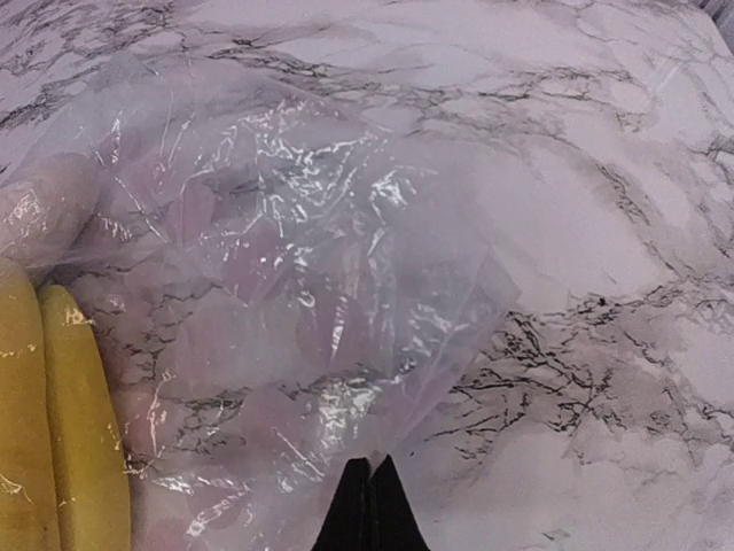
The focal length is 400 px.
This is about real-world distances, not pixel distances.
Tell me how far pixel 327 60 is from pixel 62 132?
0.172 m

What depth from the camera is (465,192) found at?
17.3cm

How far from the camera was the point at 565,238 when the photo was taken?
166 millimetres

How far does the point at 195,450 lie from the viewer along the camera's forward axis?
0.141 metres

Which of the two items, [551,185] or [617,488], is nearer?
[617,488]

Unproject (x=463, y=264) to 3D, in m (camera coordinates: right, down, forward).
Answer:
(0.044, -0.003, 0.163)

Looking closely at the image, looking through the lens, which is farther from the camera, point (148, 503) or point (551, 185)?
point (551, 185)

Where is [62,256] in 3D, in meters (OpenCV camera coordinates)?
(-0.150, -0.008, 0.162)

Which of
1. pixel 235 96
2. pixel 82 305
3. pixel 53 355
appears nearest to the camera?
pixel 53 355

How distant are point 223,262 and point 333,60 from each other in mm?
127

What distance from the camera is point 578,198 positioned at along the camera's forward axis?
0.173m

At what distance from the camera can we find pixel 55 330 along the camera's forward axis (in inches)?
5.07

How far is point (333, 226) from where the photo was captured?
0.551ft

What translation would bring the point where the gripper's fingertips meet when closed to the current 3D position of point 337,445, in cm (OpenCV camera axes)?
(-1.0, 1.6, 4.9)

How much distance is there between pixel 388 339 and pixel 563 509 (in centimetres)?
10.8

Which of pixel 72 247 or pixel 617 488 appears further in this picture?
pixel 72 247

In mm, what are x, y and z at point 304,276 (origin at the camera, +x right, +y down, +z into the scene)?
(-22, 1, 161)

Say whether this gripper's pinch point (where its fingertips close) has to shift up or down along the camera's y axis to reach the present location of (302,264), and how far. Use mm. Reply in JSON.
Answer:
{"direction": "up", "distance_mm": 55}

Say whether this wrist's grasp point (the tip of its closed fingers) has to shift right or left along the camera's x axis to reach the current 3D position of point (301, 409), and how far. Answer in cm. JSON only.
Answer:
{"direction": "left", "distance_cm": 2.5}

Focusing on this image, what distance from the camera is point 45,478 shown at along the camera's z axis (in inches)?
3.58

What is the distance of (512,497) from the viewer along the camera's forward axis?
134mm

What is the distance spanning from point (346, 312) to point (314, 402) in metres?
0.038

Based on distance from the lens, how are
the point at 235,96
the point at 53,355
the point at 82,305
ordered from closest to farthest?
the point at 53,355 < the point at 82,305 < the point at 235,96

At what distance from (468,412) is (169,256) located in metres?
0.145

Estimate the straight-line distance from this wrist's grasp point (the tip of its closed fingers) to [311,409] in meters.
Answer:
0.057

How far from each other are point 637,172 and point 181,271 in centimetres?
24.0

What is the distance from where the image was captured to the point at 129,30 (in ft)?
0.722
